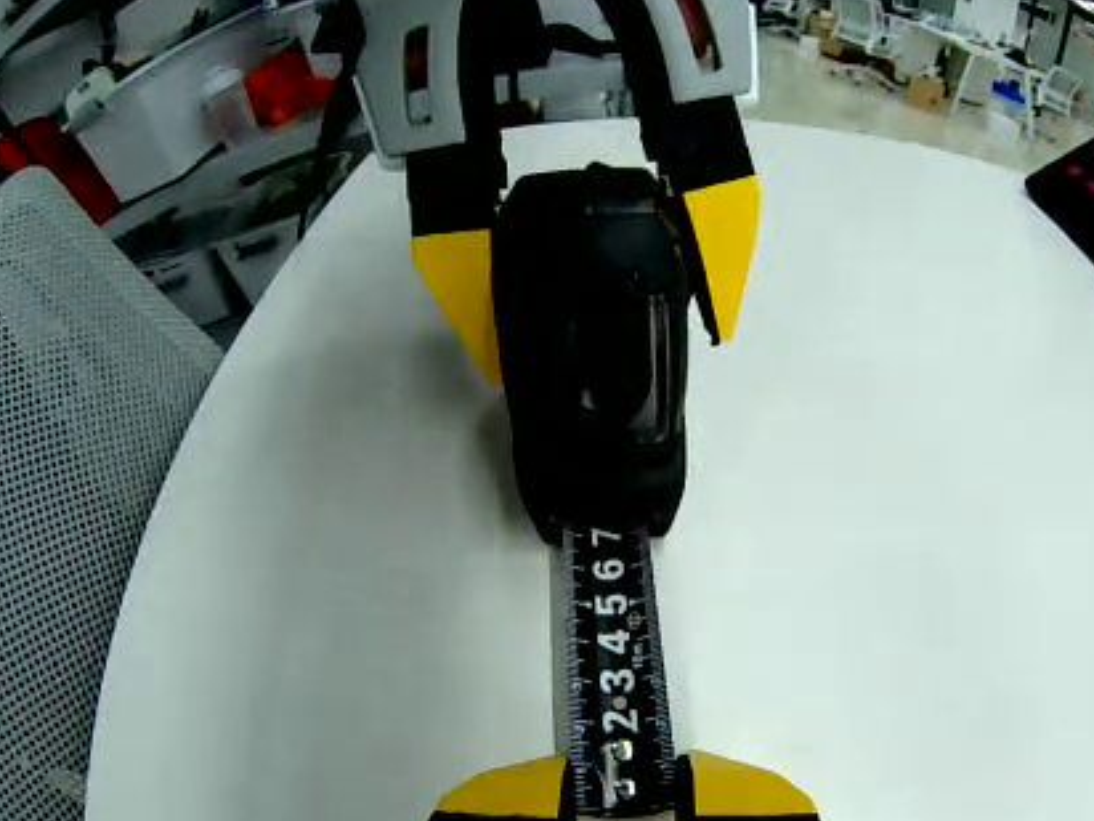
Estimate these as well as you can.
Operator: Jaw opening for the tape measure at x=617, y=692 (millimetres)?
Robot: 23 millimetres
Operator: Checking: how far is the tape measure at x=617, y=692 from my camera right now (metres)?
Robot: 0.126 metres
